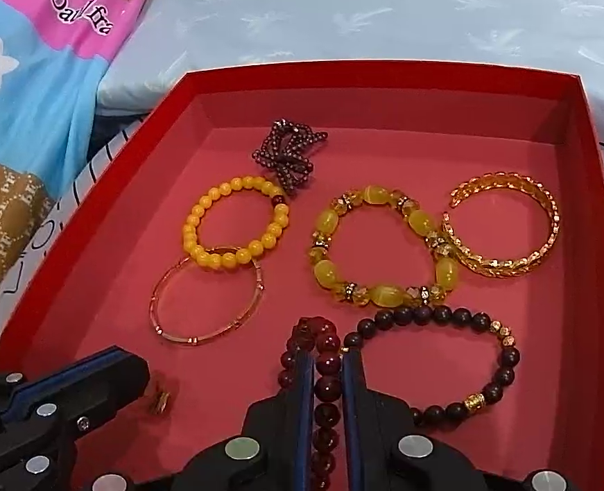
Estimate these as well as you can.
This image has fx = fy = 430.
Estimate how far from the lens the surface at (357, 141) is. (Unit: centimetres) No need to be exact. 25
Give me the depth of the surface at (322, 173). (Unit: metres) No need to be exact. 0.24
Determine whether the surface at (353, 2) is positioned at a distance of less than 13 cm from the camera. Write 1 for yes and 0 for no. 0
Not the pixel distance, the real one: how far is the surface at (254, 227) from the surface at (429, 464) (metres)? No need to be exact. 0.18
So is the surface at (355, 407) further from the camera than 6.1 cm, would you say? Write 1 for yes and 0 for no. 1
